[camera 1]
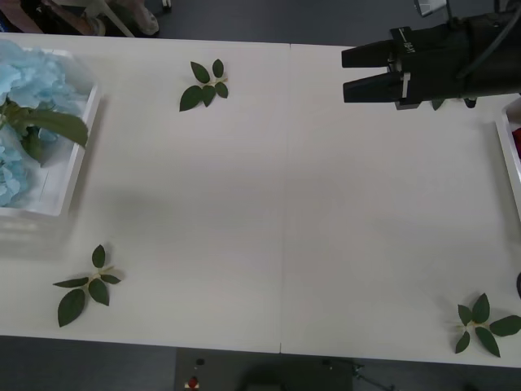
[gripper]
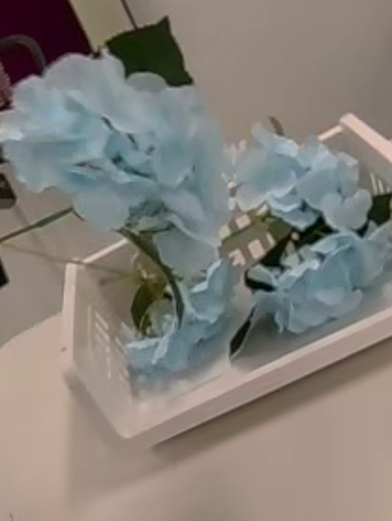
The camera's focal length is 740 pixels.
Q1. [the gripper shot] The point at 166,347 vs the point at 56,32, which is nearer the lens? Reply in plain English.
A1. Closer: the point at 166,347

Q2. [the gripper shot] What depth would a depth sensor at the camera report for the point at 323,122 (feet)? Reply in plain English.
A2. Maybe 8.0ft.

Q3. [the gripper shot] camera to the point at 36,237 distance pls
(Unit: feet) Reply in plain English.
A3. Maybe 7.9ft.

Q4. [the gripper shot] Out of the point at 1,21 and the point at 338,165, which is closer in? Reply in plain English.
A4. It's the point at 338,165.

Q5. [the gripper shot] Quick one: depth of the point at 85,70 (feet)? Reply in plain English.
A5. That's 1.1ft.

